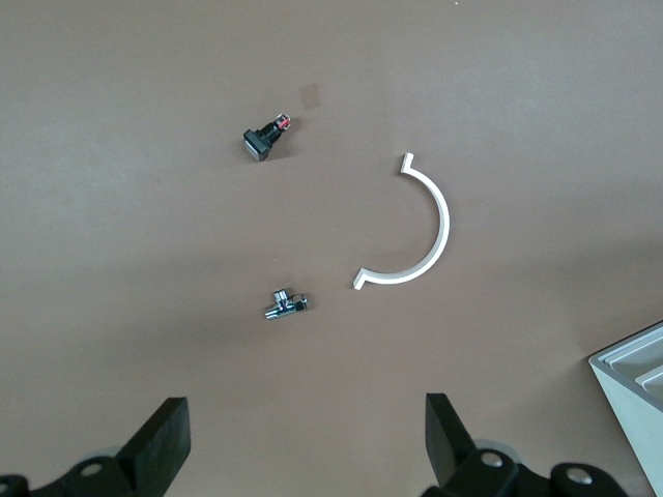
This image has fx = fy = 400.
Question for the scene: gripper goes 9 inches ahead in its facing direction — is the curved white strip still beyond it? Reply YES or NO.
YES

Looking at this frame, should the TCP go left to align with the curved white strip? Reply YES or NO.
NO

